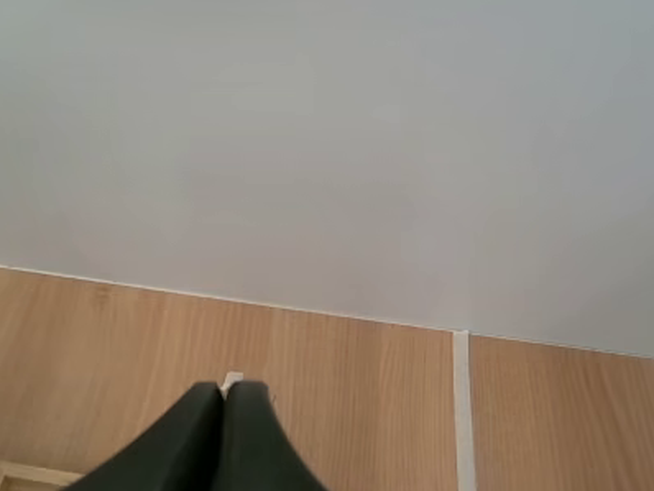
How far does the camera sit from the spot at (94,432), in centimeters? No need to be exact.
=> Around 42 centimeters
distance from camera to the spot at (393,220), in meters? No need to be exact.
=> Around 0.40 meters
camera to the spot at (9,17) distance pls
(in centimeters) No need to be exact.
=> Around 30 centimeters
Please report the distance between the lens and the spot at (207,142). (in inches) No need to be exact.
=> Around 14 inches
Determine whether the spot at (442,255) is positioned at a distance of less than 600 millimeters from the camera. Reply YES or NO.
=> YES
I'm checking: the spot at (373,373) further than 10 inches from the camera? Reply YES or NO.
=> YES
